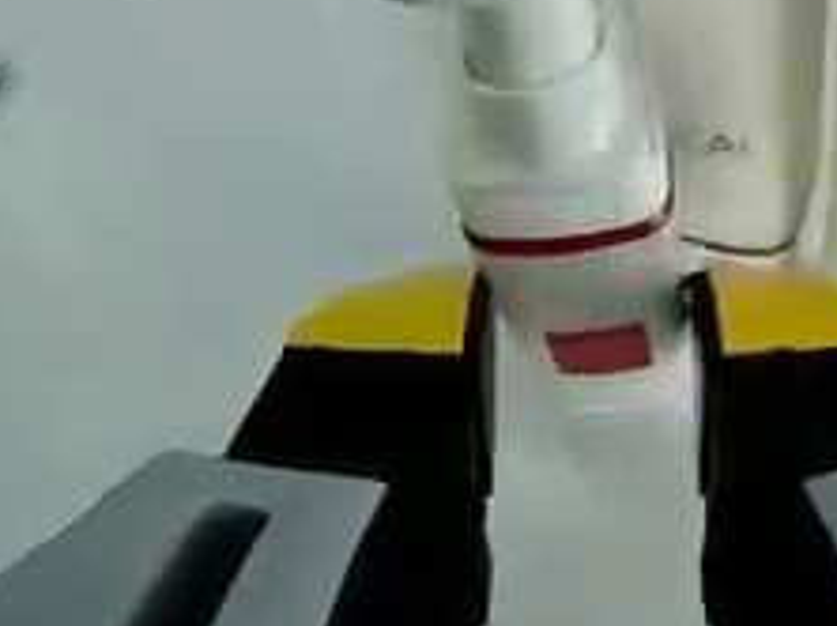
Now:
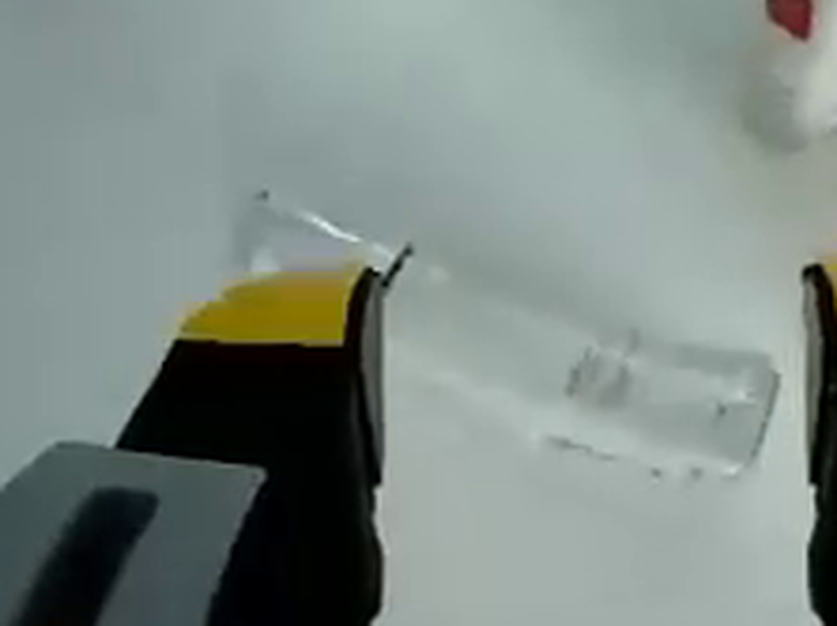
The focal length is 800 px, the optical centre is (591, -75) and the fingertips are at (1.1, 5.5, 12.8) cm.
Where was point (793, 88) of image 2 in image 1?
[608, 411]
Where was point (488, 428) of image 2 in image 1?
out of view
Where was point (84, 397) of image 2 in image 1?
out of view
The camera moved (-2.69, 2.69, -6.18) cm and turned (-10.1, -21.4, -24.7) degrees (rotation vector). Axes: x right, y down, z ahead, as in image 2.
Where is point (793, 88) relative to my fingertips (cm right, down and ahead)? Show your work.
Match in image 1: (608, 411)
Lens distortion: too large to triangulate
Depth by eye ≈ 19.0 cm
Right of the camera ≈ 5.0 cm
Down from the camera ≈ 4.0 cm
Offset = (right, down, depth) - fingertips = (5.0, 4.0, 19.0) - (1.1, 5.5, 12.8) = (3.9, -1.5, 6.2) cm
Between the fingers? no
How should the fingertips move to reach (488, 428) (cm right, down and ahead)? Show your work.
Match in image 1: out of view, so can't triangulate
Depth by eye ≈ 15.3 cm
Right of the camera ≈ -2.3 cm
Down from the camera ≈ 11.3 cm
Offset = (right, down, depth) - fingertips = (-2.3, 11.3, 15.3) - (1.1, 5.5, 12.8) = (-3.4, 5.8, 2.5) cm
Between the fingers? no
